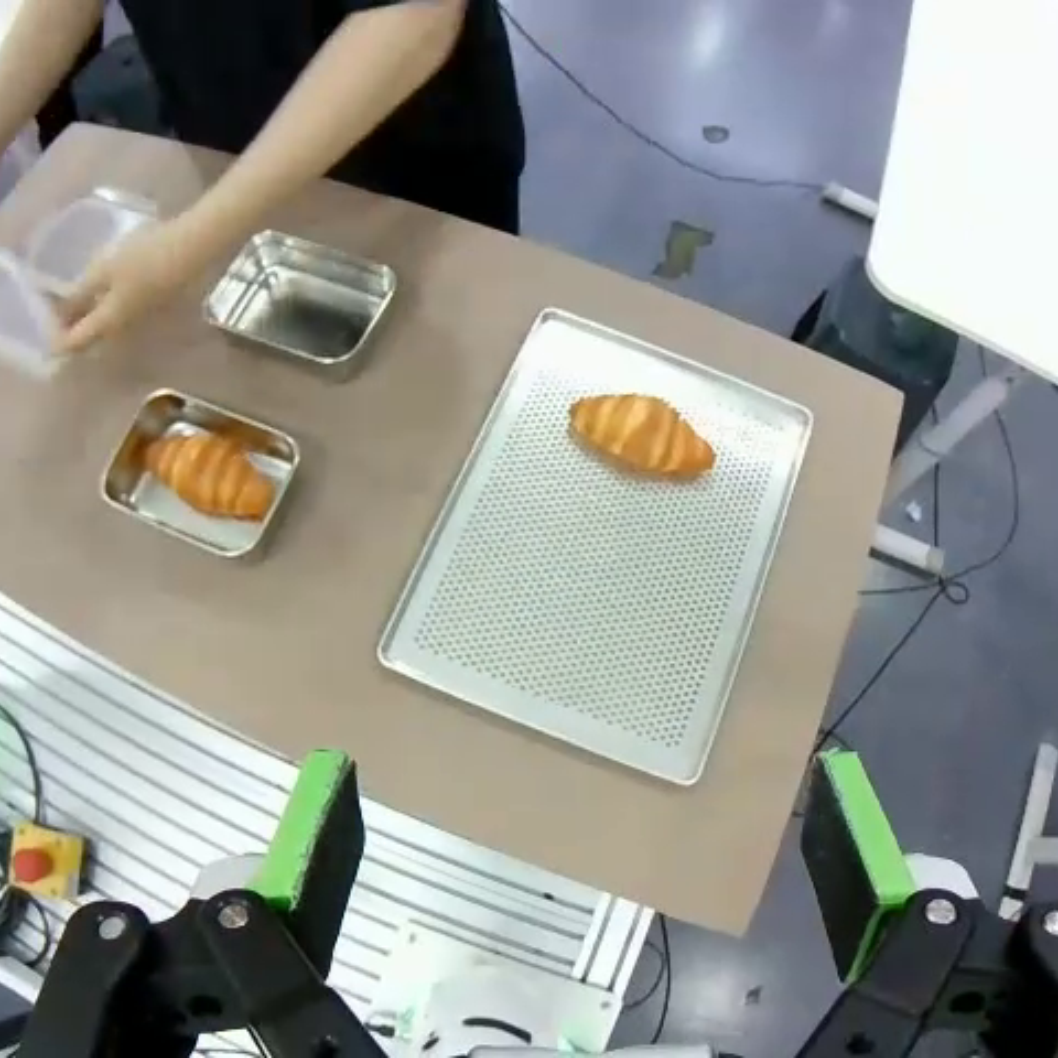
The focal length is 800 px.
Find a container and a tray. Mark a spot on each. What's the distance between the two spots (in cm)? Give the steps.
Container: pixel (303, 298), depth ≈ 80.7 cm
Tray: pixel (583, 596), depth ≈ 73.3 cm
Offset in the image plane ≈ 43.9 cm
Depth offset = 80.7 - 73.3 = 7.4 cm
Straight-line distance = √(offset in the image plane² + depth offset²) = √(43.9² + 7.4²) = 44.5 cm
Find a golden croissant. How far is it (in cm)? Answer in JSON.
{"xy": [206, 468], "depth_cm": 69.1}
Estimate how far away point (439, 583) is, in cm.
72.3
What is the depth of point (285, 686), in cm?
68.3
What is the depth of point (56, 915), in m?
0.700
